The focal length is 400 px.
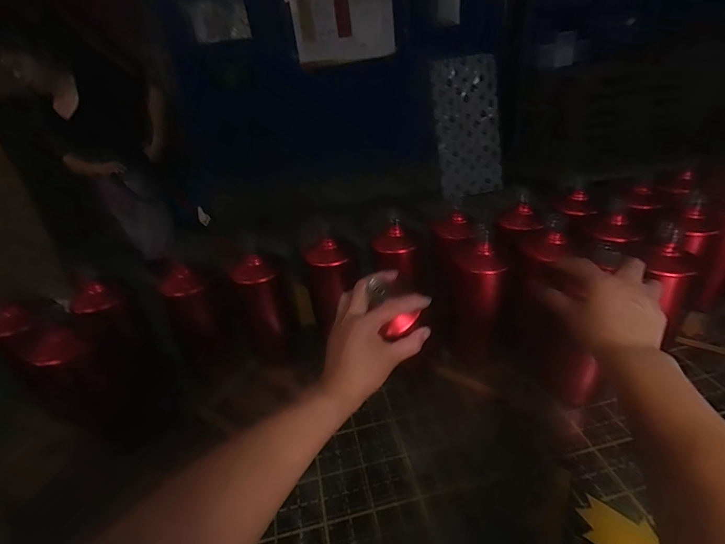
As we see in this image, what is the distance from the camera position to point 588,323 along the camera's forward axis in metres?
0.390

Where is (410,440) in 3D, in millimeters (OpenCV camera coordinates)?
(59, 206, 486)

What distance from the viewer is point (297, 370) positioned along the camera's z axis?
644 millimetres

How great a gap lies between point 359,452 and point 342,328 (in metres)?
0.170

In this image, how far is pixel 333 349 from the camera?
1.395ft

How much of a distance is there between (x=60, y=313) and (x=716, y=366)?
852 mm

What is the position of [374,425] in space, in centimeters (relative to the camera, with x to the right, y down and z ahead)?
(1.5, 19.7, 51.0)

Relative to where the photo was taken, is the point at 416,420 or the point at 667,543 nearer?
the point at 667,543

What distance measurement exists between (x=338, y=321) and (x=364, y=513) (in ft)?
0.671

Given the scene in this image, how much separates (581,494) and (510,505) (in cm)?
8.2

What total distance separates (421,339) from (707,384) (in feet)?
1.281

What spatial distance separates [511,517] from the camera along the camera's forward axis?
391mm

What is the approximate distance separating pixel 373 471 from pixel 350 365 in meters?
0.154

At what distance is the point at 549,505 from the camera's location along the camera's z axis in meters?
0.404

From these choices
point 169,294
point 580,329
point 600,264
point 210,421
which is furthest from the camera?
point 210,421

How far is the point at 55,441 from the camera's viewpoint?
497mm

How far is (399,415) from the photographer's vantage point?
20.34 inches

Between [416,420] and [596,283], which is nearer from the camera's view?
[596,283]

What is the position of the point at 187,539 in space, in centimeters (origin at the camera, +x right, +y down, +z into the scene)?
(-12.1, 18.5, 27.5)

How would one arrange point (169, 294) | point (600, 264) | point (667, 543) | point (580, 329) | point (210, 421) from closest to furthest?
point (667, 543), point (580, 329), point (600, 264), point (169, 294), point (210, 421)

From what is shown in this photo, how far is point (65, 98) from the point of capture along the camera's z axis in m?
1.469

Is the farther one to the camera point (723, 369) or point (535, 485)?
point (723, 369)

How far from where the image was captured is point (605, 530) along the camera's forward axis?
38.5 centimetres
